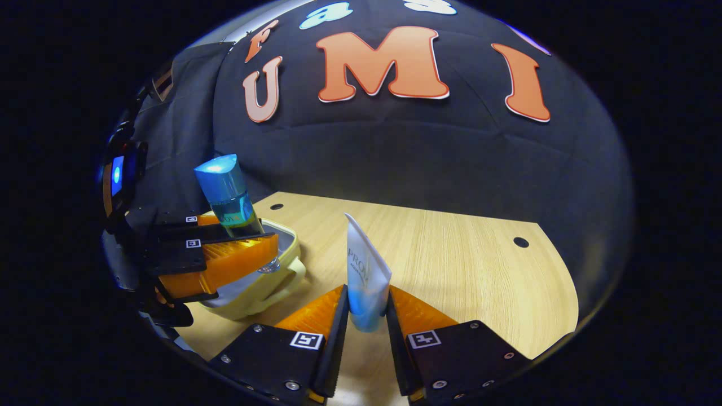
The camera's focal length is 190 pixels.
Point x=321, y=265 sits 0.377 meters from the camera.
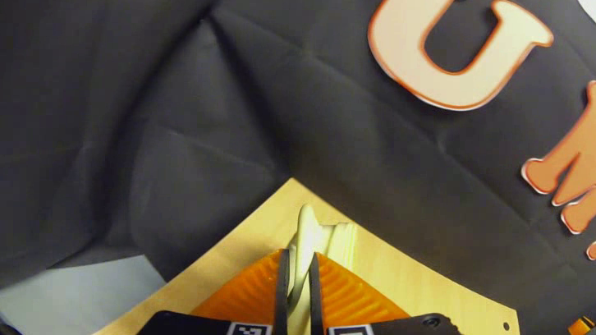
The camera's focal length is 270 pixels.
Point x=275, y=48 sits 0.517 meters from the camera.
